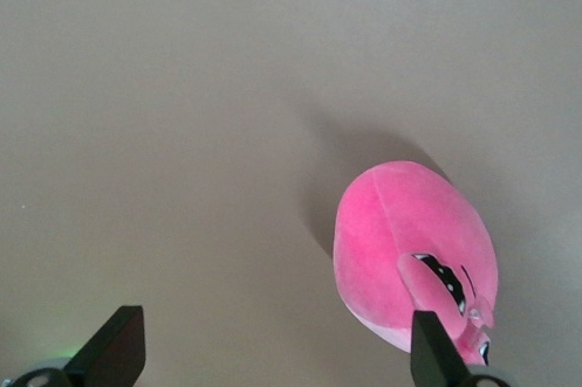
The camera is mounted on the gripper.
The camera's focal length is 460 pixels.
(1) How much is the width of the pink toy? I need it in millimeters. Roughly is fine.
Solution: 149
